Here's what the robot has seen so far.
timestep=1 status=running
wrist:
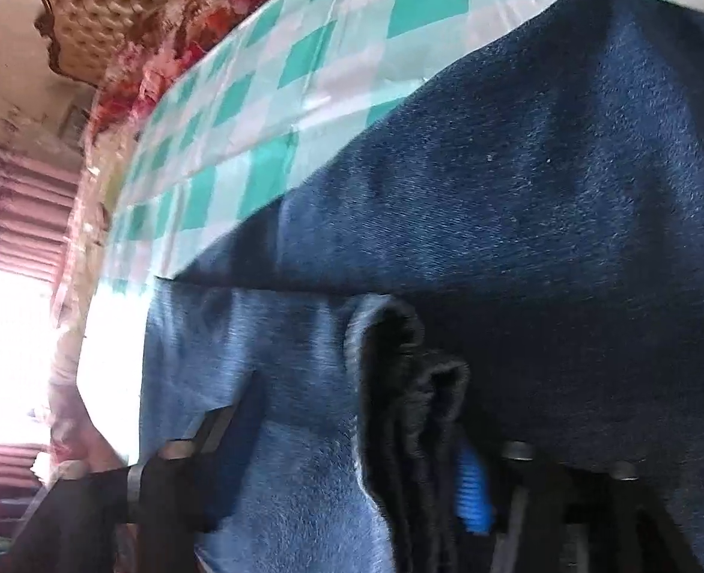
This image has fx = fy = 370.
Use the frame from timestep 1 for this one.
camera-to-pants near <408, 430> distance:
4 in
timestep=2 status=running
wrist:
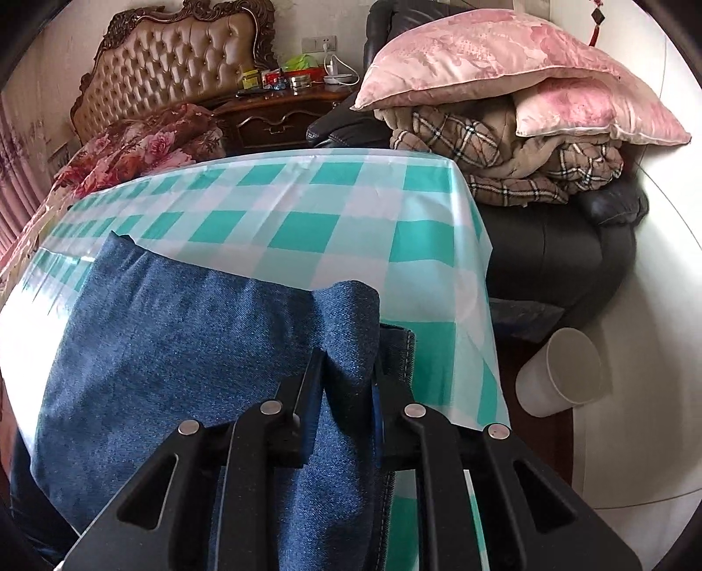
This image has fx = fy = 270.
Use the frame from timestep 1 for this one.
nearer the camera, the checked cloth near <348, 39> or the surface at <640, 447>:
the surface at <640, 447>
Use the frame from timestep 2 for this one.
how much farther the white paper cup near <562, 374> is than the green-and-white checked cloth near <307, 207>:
12 in
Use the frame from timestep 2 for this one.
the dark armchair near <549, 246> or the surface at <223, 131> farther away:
the surface at <223, 131>
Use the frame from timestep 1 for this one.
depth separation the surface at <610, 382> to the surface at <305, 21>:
7 in
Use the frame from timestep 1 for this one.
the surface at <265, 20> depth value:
13 in
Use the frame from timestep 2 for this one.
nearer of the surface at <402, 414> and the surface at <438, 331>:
the surface at <402, 414>
